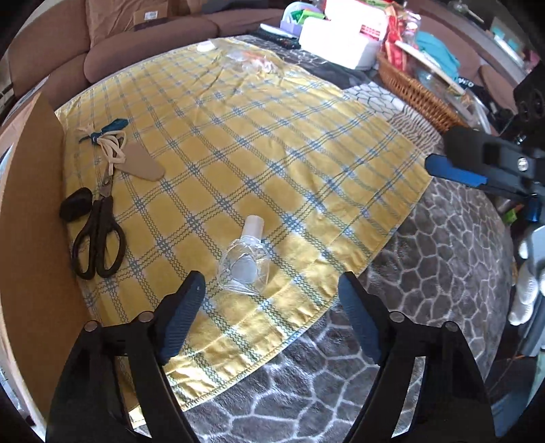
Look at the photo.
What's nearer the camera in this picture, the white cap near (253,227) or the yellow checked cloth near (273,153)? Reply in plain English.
Should be the white cap.
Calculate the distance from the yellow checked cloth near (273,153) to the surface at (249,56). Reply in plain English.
It's about 24.9 cm.
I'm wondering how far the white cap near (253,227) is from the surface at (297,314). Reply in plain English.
About 7.1 cm apart.
